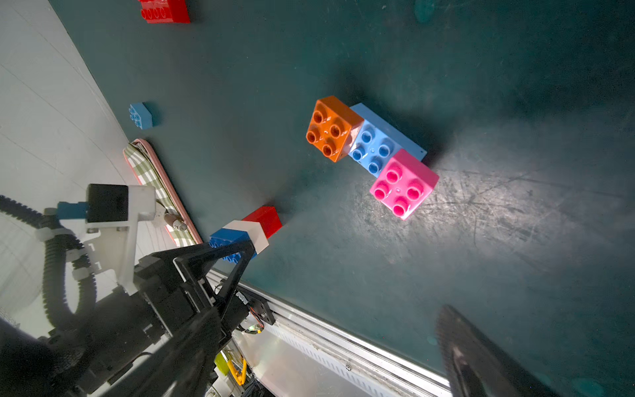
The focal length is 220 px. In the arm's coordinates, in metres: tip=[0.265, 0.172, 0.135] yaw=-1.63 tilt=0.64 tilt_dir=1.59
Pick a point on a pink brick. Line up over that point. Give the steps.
Pink brick: at (403, 183)
Going straight down, the gripper lands at: (395, 220)
Offset right in the image ≈ -0.001 m
Offset up in the image ≈ 0.026 m
Image right, in the arm's axes = (cos(yaw), sin(yaw)) = (cos(-1.63), sin(-1.63)) = (-0.059, -0.998)
Image up, in the arm's axes = (-sin(yaw), cos(yaw)) = (0.998, -0.059)
Move = offset right × image right + offset up × image up = -0.001 × (-0.059, -0.998) + 0.026 × (0.998, -0.059) = (0.026, -0.001) m
New position = tip + move = (0.265, 0.172) + (0.026, -0.001) = (0.291, 0.171) m
Length of the move = √(0.026² + (-0.001)²) = 0.026 m
Lined up to begin with (within 0.02 m)? 0.026 ≥ 0.02, so no
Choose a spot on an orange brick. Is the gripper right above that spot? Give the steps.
Orange brick: at (332, 128)
Going straight down, the gripper lands at: (395, 220)
Offset right in the image ≈ -0.054 m
Offset up in the image ≈ 0.053 m
Image right, in the arm's axes = (cos(yaw), sin(yaw)) = (cos(-1.63), sin(-1.63)) = (-0.059, -0.998)
Image up, in the arm's axes = (-sin(yaw), cos(yaw)) = (0.998, -0.059)
Move = offset right × image right + offset up × image up = -0.054 × (-0.059, -0.998) + 0.053 × (0.998, -0.059) = (0.056, 0.051) m
New position = tip + move = (0.265, 0.172) + (0.056, 0.051) = (0.321, 0.223) m
Length of the move = √(0.056² + 0.051²) = 0.076 m
Lined up (within 0.02 m)? 0.076 ≥ 0.02, so no
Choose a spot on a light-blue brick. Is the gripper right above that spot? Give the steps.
Light-blue brick: at (375, 144)
Going straight down, the gripper lands at: (395, 220)
Offset right in the image ≈ -0.030 m
Offset up in the image ≈ 0.040 m
Image right, in the arm's axes = (cos(yaw), sin(yaw)) = (cos(-1.63), sin(-1.63)) = (-0.059, -0.998)
Image up, in the arm's axes = (-sin(yaw), cos(yaw)) = (0.998, -0.059)
Move = offset right × image right + offset up × image up = -0.030 × (-0.059, -0.998) + 0.040 × (0.998, -0.059) = (0.042, 0.028) m
New position = tip + move = (0.265, 0.172) + (0.042, 0.028) = (0.307, 0.200) m
Length of the move = √(0.042² + 0.028²) = 0.050 m
Lined up (within 0.02 m)? 0.050 ≥ 0.02, so no
